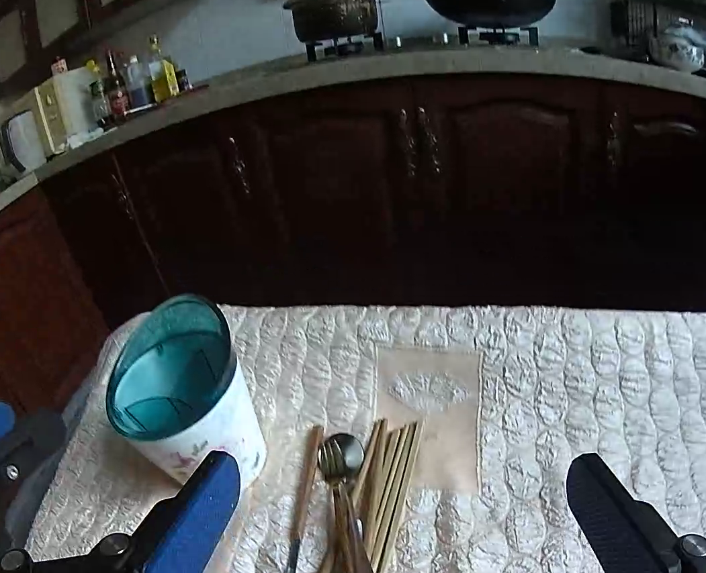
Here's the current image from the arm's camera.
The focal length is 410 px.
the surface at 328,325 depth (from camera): 17 inches
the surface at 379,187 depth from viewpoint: 36 inches
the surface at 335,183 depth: 37 inches
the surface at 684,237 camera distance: 31 inches
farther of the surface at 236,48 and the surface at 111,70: The surface at 236,48
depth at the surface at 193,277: 46 inches
